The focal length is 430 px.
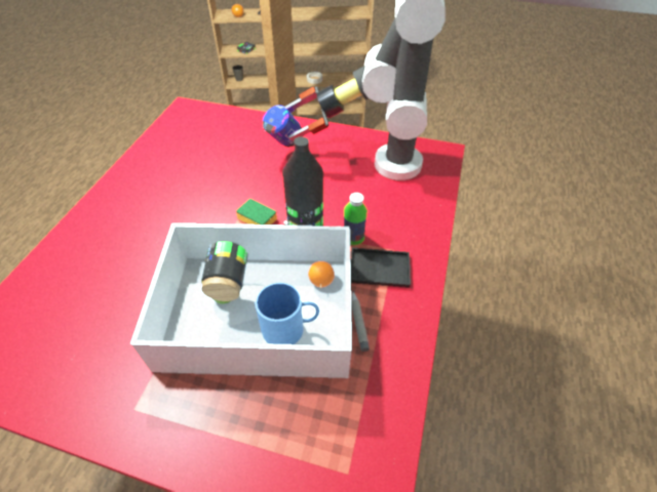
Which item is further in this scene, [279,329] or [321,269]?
[321,269]

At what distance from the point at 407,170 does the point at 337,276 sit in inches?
15.84

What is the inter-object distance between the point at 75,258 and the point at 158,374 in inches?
16.23

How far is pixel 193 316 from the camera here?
94.7cm

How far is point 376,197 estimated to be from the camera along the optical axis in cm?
120.3

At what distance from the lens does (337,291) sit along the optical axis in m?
0.994

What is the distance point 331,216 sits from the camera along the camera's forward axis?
1.153m

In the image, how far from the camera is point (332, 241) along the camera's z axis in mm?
994

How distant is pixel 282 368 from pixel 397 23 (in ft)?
2.497

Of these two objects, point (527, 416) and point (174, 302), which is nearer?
point (174, 302)

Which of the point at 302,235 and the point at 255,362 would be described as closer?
the point at 255,362

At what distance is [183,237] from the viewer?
99.3 centimetres

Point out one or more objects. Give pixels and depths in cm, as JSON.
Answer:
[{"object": "bottle", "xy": [355, 218], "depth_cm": 101.5}, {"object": "jar", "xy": [280, 125], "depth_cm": 117.2}, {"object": "tray", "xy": [380, 268], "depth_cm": 103.9}]

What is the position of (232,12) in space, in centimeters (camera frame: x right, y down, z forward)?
(-50.7, -123.2, 226.7)

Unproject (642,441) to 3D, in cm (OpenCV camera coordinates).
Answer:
(117.6, 73.5, 165.9)

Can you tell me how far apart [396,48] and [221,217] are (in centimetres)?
60.5

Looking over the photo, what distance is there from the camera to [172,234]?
0.955 metres

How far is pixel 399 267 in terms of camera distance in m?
1.041
